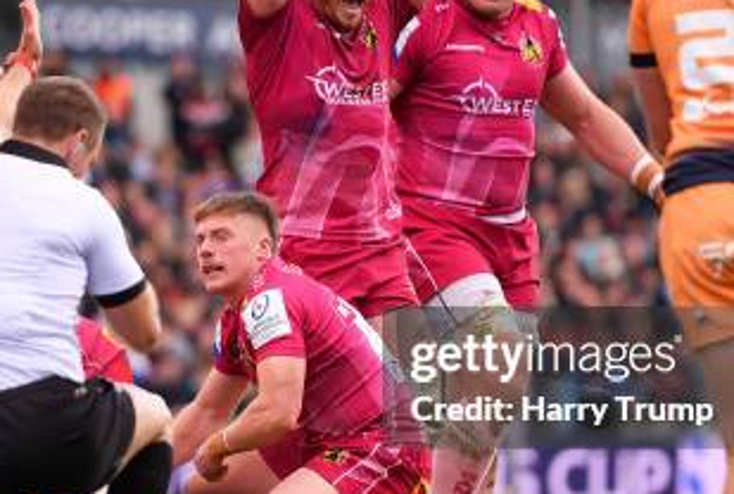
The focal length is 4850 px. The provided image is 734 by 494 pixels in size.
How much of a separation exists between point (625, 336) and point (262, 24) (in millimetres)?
1861

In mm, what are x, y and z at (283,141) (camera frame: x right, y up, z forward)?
(-328, 417, 19105)

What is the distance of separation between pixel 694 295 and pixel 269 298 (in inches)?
133

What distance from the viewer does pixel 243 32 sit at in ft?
62.4

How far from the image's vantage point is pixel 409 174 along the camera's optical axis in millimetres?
20227

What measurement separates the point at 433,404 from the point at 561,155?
31471 millimetres

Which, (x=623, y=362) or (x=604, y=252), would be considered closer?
(x=623, y=362)

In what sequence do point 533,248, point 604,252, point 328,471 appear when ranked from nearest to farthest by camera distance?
point 328,471, point 533,248, point 604,252

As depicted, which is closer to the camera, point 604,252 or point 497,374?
point 497,374

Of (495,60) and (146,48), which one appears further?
(146,48)

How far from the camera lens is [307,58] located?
61.8 ft

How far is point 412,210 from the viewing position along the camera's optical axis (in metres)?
20.1

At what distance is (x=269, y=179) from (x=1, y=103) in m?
3.55

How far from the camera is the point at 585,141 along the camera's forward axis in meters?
20.7

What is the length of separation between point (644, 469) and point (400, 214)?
20243mm

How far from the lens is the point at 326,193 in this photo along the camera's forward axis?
752 inches

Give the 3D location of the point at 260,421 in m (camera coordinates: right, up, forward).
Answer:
(-0.36, -0.59, 16.42)

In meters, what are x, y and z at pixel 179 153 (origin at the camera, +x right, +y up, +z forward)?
(-1.86, 0.93, 48.03)

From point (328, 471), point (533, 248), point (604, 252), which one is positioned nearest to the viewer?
point (328, 471)

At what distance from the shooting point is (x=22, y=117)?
14.7 metres

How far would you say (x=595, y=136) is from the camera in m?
20.5

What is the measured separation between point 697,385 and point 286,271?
5.20 feet

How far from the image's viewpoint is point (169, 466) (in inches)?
600
